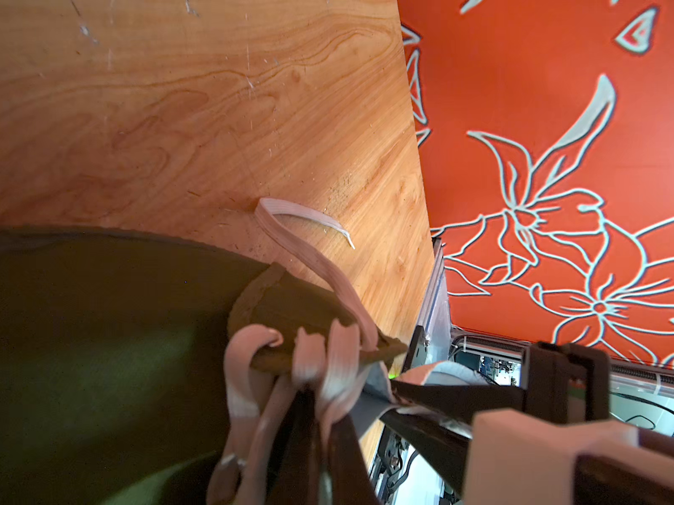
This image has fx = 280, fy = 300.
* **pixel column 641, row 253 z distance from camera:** 49 centimetres
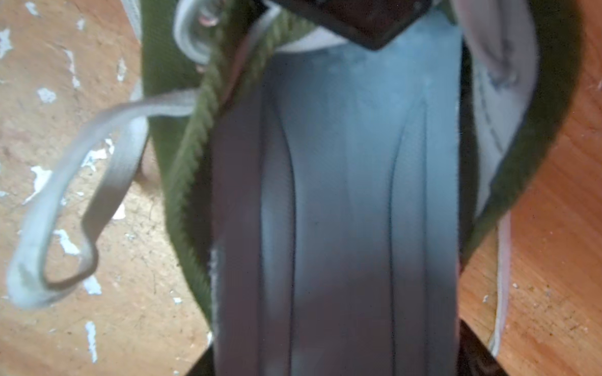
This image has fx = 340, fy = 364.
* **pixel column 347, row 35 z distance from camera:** 6 centimetres
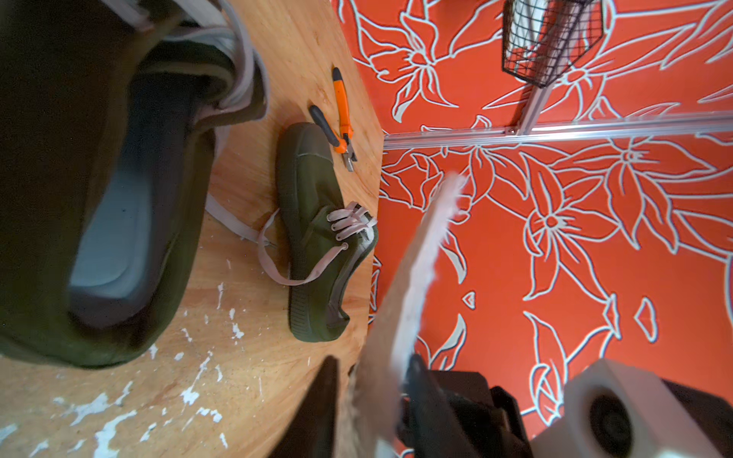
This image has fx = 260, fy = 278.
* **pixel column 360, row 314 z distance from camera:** 62 centimetres
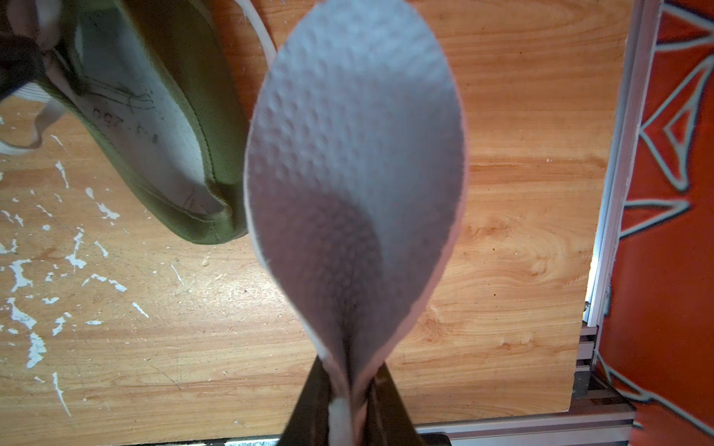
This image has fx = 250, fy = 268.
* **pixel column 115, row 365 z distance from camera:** 25 centimetres
